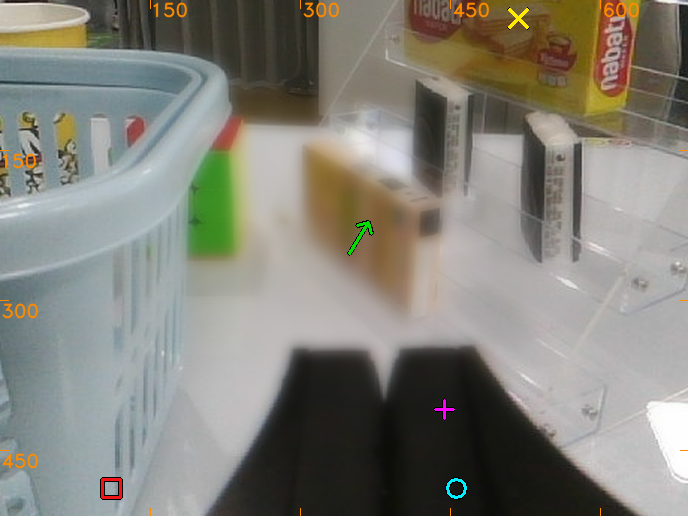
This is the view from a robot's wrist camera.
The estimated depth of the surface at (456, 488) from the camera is 8.7 cm.
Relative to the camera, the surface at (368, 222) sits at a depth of 51.4 cm.
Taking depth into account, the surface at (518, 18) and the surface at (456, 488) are 43.4 cm apart.
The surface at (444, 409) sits 10.1 cm from the camera.
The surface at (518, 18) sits 46.8 cm from the camera.
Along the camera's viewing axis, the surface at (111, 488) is 30.4 cm out.
